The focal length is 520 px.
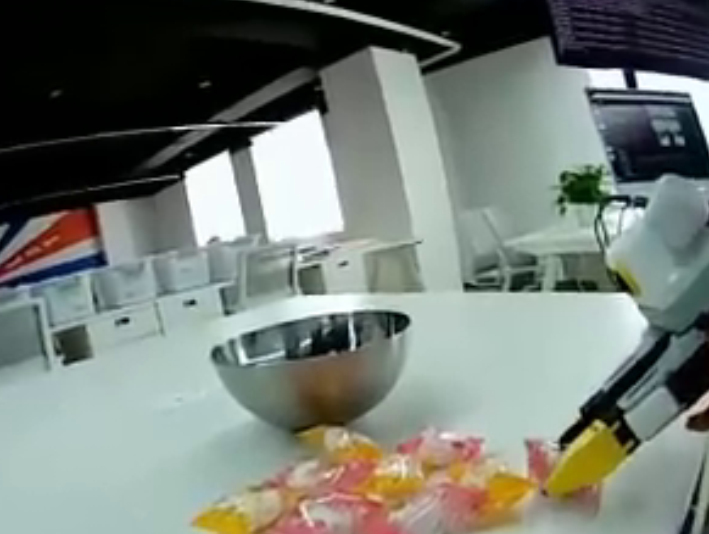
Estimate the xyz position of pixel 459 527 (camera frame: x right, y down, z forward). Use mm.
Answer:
(69, 151, 276)

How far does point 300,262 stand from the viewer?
3253mm

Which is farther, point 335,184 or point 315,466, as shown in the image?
point 335,184

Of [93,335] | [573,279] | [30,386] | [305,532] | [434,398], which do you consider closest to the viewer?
[305,532]

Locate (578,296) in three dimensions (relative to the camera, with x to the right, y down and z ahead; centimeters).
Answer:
(42.9, 4.0, 91.4)

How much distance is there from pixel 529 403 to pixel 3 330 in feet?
7.685

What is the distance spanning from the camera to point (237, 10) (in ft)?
11.468

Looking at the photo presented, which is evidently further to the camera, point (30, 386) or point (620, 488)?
point (30, 386)

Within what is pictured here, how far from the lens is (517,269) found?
8.997ft

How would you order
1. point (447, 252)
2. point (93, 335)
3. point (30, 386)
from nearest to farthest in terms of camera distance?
point (30, 386) → point (93, 335) → point (447, 252)

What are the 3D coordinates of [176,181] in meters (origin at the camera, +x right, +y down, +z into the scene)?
(-2.128, -1.092, 5.990)

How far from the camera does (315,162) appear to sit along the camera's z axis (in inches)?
211.04

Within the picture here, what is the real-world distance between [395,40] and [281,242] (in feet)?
8.870

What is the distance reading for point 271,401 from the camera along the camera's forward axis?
42.0 cm

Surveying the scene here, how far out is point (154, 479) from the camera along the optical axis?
40.7 centimetres

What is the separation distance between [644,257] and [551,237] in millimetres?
2328

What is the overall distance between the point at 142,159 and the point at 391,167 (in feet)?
10.130

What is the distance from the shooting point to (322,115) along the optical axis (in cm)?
512.3

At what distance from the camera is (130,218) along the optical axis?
5.898 m

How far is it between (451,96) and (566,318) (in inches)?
195.30

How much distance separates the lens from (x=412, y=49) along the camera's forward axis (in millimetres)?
4906

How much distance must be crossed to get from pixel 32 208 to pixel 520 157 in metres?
5.535

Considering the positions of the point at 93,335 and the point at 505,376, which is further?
the point at 93,335
